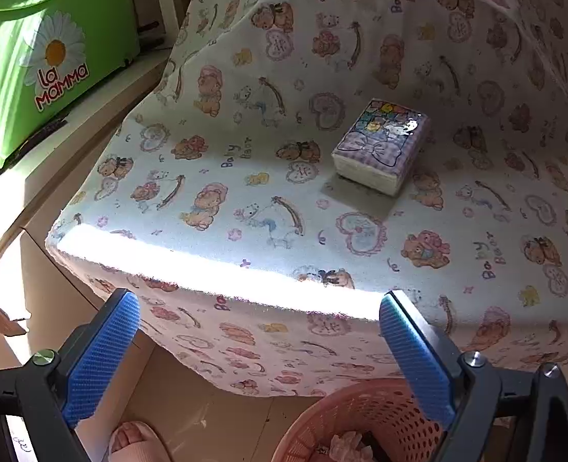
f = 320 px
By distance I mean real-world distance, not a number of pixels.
<question>How much is the distance from the point at 309,150 to the point at 111,77?</question>
<answer>368 millimetres</answer>
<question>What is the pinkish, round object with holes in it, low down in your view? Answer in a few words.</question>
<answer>A plastic basket</answer>
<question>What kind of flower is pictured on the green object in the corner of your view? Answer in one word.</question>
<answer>Daisy</answer>
<question>Please compute the straight-line distance between the point at 43,93 and the point at 448,77.</question>
<answer>451 millimetres</answer>
<question>is the patterned tissue pack near 382,144 behind the pink perforated plastic basket near 310,416 depth-wise
(yes/no)</question>
<answer>no</answer>
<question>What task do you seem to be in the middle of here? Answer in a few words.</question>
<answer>Picking up or placing a small pack</answer>
<question>Based on this photo, what's the distance between the patterned tissue pack near 382,144 and the pink perforated plastic basket near 310,416?</question>
<answer>281 millimetres</answer>
